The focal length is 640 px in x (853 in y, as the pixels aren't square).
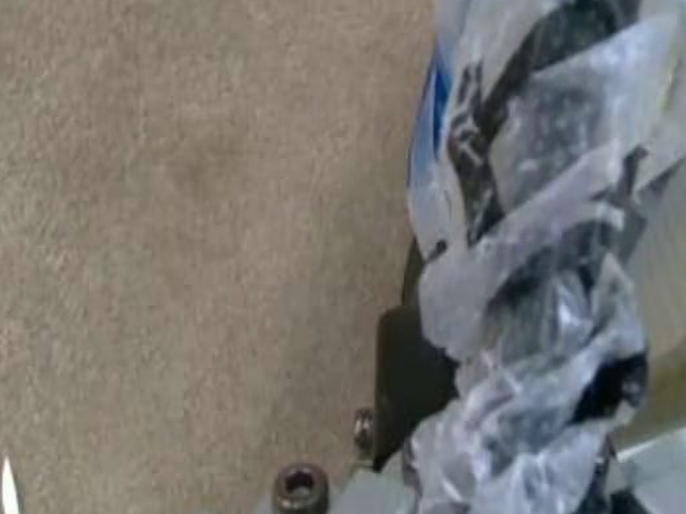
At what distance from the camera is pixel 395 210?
409 millimetres

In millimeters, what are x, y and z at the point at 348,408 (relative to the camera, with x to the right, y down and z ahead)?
(4, 70, 390)

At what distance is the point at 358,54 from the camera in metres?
0.41

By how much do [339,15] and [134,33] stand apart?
0.400 feet

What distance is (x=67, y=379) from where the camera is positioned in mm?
361

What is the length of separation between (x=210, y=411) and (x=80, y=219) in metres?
0.11

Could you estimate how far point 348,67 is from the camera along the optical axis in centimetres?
40.9

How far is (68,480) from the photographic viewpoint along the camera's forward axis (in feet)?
1.17

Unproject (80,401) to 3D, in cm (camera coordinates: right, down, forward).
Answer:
(-14.3, 6.0, 36.1)

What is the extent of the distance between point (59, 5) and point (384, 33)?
0.19 meters

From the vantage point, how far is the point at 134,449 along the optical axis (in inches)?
14.33

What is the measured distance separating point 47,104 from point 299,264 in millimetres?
154

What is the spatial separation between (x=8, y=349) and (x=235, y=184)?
0.14 m

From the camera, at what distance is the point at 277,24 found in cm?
39.9

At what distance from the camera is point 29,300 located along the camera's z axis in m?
0.36

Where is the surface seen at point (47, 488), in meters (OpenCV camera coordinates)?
(-0.159, 0.095, 0.355)

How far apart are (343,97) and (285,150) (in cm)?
4.6

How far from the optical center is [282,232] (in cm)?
38.9
